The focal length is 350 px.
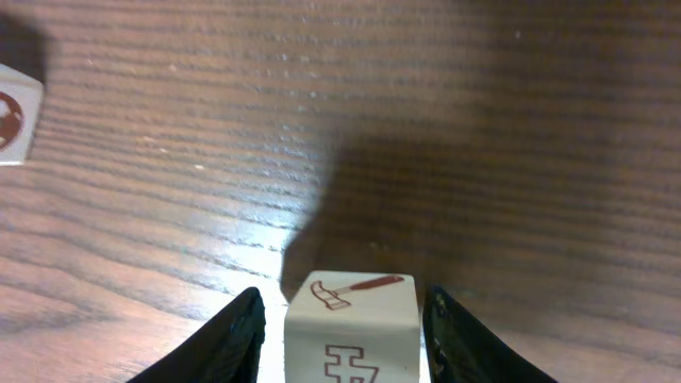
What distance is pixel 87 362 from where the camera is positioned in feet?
0.408

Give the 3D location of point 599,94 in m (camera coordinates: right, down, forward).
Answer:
(0.068, -0.025, 0.089)

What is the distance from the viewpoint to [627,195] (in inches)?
3.56

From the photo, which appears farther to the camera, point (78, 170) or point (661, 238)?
point (78, 170)

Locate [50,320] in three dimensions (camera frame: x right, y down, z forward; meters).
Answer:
(-0.105, 0.048, 0.125)

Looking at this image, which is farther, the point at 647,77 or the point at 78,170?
the point at 78,170

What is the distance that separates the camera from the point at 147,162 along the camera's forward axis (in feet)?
0.367

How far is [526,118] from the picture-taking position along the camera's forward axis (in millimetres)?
92

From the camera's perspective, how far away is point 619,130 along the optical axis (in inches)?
3.51

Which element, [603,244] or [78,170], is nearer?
[603,244]

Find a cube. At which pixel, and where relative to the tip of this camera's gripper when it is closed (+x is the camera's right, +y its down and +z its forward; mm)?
(16,121), offset (-104, -57, 16)

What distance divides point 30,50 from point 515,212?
16.2 centimetres

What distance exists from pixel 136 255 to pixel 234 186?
0.044 metres

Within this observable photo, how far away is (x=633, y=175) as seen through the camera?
90 millimetres

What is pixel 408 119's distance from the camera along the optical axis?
0.319 ft

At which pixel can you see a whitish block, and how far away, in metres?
[351,330], 0.077 metres

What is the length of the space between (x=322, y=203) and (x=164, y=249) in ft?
0.185

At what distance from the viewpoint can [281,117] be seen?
103 millimetres

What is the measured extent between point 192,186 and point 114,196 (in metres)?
0.029
